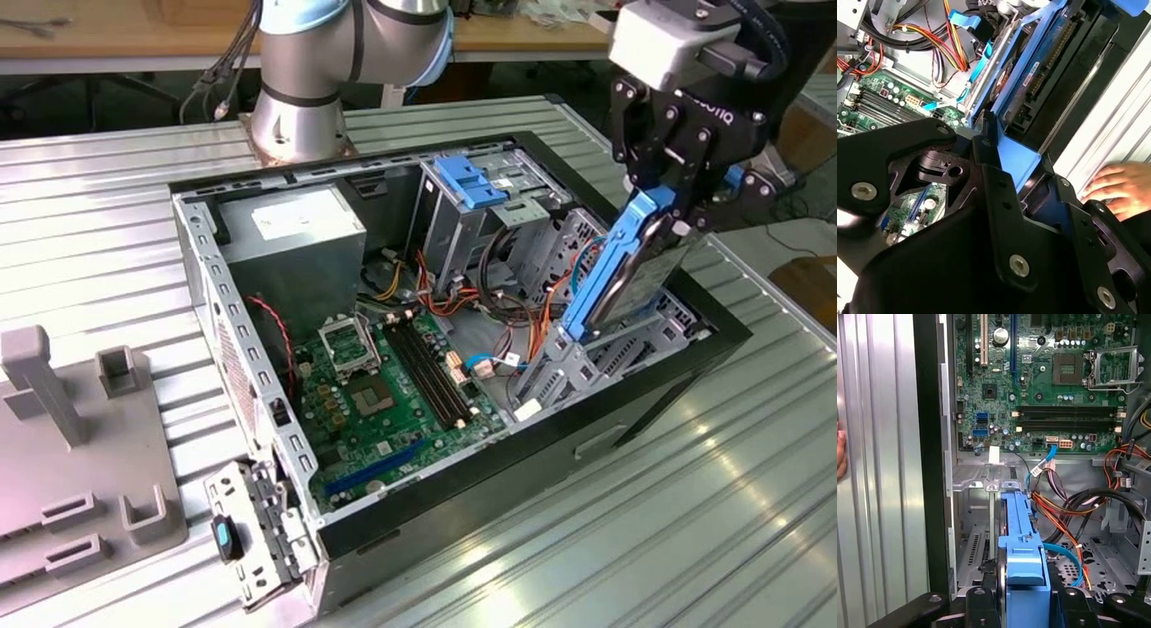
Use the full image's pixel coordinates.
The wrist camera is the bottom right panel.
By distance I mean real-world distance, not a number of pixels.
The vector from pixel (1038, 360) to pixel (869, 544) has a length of 408 mm.
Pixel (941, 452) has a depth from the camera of 239 mm.
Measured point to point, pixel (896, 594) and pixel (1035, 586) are 442 mm apart.
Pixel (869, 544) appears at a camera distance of 454 mm.
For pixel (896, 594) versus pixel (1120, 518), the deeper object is pixel (896, 594).
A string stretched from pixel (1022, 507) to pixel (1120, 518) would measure 227 mm.
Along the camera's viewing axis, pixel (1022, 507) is 203 mm out.
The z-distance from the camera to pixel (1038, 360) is 365 mm.
